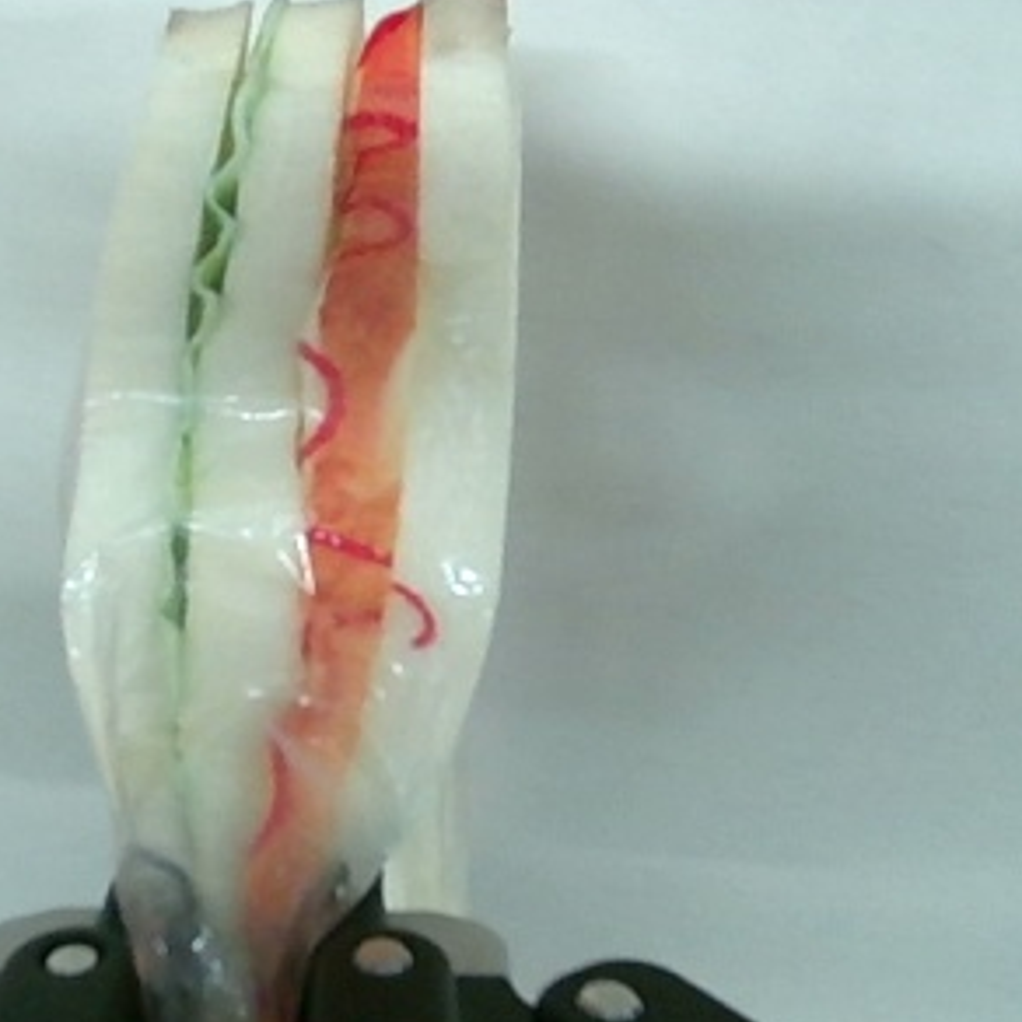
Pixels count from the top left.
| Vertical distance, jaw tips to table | 102 millimeters |
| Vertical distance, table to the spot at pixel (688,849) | 0 millimeters |
